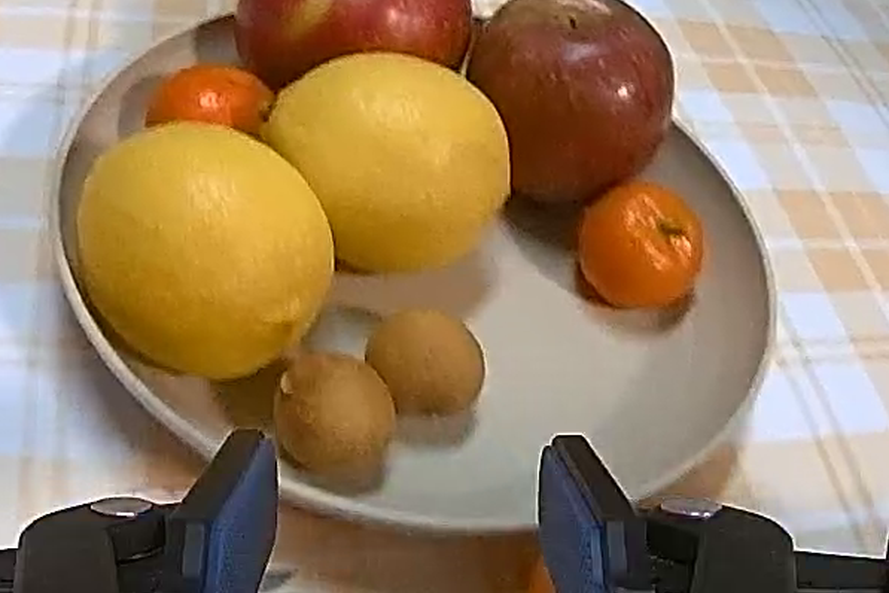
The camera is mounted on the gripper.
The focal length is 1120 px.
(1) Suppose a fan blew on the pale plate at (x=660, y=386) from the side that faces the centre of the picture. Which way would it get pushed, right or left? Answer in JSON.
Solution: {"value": "right"}
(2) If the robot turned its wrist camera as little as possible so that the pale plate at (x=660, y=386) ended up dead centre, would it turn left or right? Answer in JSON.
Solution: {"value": "right"}
